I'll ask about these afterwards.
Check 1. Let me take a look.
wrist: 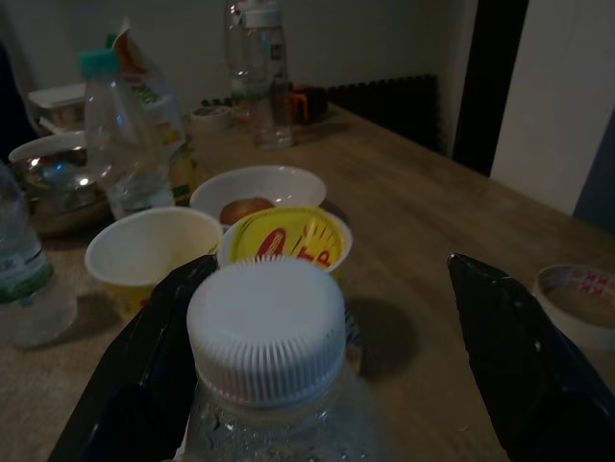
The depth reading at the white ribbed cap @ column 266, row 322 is 7 cm.
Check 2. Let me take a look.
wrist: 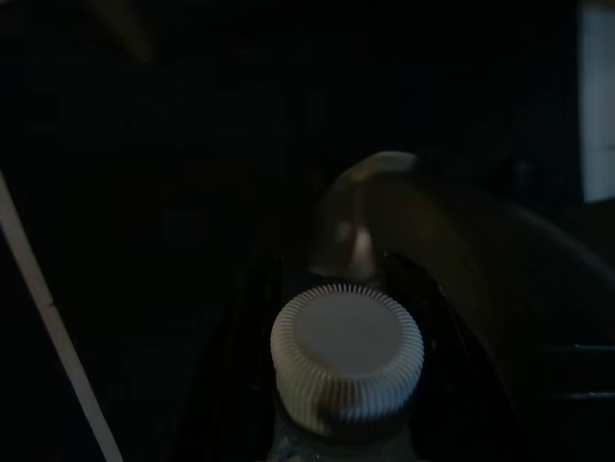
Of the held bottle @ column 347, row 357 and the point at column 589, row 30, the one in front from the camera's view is the held bottle @ column 347, row 357.
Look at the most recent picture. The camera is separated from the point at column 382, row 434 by 7 cm.
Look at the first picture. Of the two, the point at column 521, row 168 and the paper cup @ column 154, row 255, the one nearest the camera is the paper cup @ column 154, row 255.
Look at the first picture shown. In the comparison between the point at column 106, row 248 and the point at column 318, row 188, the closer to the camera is the point at column 106, row 248.
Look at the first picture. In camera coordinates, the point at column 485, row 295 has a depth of 9 cm.
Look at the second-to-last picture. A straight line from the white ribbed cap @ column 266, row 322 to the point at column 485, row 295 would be 5 cm long.
